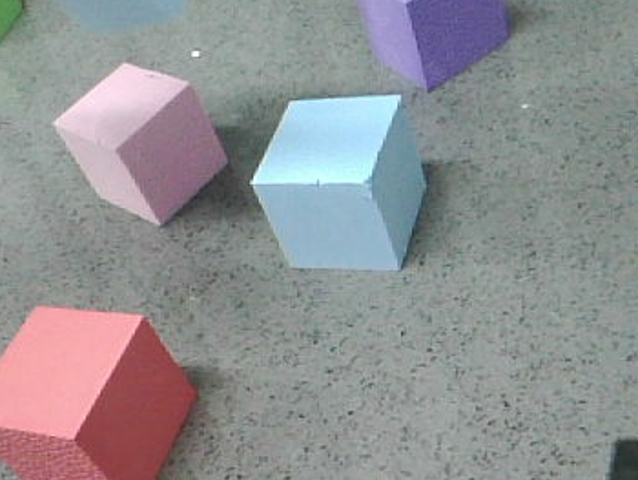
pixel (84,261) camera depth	513 mm
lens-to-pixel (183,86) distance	496 mm
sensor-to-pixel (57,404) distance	355 mm
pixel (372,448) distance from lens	369 mm
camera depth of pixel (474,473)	348 mm
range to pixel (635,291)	387 mm
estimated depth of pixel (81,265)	511 mm
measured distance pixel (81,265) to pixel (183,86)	117 mm
